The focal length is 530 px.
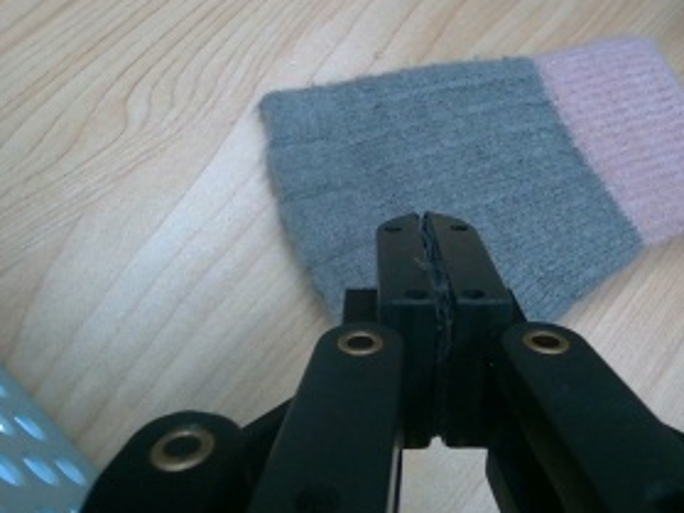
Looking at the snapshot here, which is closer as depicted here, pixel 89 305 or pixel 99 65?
pixel 89 305

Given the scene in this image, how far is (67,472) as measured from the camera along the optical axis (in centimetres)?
12.8

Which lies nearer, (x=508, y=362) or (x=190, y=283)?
(x=508, y=362)

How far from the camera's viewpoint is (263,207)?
18.2cm

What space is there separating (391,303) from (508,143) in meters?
0.123

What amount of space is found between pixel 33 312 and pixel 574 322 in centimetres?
17.0

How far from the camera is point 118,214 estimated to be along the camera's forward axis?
0.179m

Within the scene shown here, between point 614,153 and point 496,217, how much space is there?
5.0 centimetres

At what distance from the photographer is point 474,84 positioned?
194 millimetres

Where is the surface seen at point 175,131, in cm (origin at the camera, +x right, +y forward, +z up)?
(-5.7, 19.1, 4.3)

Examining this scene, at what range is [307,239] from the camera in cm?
17.4

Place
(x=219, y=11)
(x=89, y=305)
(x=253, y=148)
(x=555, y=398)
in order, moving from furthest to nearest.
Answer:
1. (x=219, y=11)
2. (x=253, y=148)
3. (x=89, y=305)
4. (x=555, y=398)

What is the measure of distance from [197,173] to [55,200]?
0.148ft

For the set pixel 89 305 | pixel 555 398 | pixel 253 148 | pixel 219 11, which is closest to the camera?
pixel 555 398

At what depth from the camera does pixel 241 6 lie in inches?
8.41

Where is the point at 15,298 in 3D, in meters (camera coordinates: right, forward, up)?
(-0.098, 0.168, -0.013)

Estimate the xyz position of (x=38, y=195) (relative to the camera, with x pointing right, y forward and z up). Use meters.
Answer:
(-0.098, 0.181, 0.020)

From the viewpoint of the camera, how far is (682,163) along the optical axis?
17.9cm

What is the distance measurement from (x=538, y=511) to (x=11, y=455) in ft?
0.329

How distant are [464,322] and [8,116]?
0.182 metres

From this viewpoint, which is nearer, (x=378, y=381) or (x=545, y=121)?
(x=378, y=381)

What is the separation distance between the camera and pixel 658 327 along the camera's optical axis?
0.565 feet

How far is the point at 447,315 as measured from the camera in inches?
3.28
